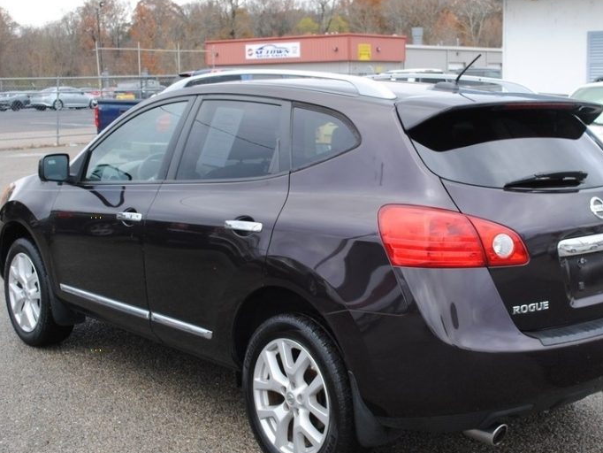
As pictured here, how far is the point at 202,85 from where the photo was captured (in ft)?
15.8

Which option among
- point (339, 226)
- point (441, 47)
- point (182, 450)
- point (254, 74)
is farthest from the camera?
point (441, 47)

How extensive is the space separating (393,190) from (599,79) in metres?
7.59

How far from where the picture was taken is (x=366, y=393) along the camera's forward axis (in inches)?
135

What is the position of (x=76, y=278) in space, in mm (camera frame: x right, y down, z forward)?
(-1358, 313, 5263)

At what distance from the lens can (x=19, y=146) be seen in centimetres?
2349

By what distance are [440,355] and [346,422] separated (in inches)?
21.8

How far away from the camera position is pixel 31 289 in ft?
19.1

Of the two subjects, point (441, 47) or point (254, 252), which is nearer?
point (254, 252)

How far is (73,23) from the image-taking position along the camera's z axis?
69.3 m

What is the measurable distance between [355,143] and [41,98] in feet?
148

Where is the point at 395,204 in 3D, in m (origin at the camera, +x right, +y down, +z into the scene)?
(0.37, -0.09, 3.41)

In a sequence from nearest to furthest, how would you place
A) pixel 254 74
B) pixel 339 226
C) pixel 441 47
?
pixel 339 226 → pixel 254 74 → pixel 441 47

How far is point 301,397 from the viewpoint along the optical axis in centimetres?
373

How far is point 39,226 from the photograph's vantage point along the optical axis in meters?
5.57

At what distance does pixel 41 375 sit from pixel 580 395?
10.7 feet

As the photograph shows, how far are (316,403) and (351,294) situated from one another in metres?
0.57

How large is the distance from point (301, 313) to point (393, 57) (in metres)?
47.5

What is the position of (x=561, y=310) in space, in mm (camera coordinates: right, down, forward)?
(1049, 341, 3437)

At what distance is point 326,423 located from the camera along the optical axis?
3.62m

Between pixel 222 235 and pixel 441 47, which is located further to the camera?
pixel 441 47

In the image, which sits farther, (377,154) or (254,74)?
(254,74)

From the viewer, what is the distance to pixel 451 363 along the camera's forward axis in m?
3.23
